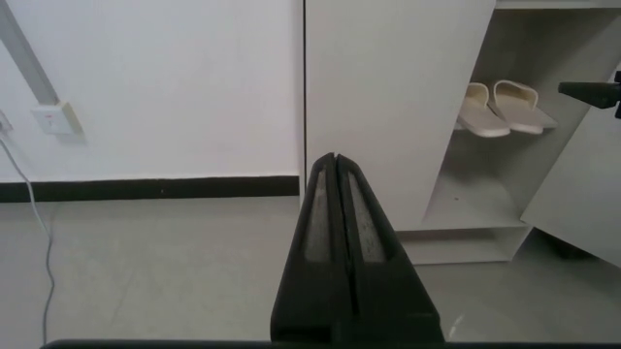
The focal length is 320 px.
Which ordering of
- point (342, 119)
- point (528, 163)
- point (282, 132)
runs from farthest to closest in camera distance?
1. point (282, 132)
2. point (528, 163)
3. point (342, 119)

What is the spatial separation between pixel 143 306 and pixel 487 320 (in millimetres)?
645

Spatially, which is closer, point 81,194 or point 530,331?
point 530,331

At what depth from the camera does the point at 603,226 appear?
0.499 meters

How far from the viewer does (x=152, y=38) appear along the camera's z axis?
0.564 metres

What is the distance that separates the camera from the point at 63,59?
57.6 centimetres

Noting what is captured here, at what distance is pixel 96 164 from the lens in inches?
27.92

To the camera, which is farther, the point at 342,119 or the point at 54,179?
the point at 54,179

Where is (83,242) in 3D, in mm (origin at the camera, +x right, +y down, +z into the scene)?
(-491, 141, 680)

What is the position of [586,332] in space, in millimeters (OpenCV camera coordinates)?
(507, 283, 579)

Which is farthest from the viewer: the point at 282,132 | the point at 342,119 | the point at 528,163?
the point at 282,132

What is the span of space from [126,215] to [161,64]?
36.3 cm

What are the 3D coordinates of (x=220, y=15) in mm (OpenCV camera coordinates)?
(-156, -283, 549)

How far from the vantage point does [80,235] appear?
693 millimetres

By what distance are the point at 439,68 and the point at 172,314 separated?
0.595m

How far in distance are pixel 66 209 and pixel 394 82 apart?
790 millimetres

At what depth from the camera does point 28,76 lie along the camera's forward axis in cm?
57.7

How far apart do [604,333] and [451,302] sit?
0.269 metres

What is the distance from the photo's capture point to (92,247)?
0.673 m

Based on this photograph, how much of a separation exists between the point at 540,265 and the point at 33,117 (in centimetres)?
110.0

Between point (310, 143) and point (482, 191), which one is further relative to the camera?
point (482, 191)

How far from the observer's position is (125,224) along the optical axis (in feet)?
2.342

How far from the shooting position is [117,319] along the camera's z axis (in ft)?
1.873
